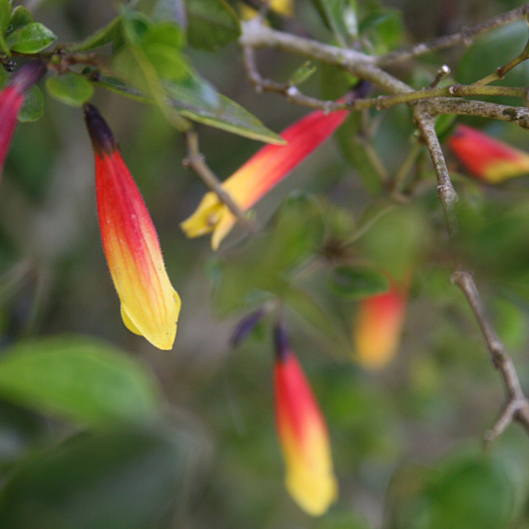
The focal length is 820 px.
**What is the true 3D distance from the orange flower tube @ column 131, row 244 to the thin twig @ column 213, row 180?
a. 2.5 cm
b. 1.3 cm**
b

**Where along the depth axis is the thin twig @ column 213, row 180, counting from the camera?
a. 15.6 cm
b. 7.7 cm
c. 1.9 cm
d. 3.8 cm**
b

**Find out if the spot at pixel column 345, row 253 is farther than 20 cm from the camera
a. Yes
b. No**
b

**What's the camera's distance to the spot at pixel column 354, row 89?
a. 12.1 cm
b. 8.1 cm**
b

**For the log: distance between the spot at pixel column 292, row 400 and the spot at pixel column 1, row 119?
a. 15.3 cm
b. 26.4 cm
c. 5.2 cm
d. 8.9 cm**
c

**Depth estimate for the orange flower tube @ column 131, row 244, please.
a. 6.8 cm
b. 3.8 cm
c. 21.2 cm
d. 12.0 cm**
a

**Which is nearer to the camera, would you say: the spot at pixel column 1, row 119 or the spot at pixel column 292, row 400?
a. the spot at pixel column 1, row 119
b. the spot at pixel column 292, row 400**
a

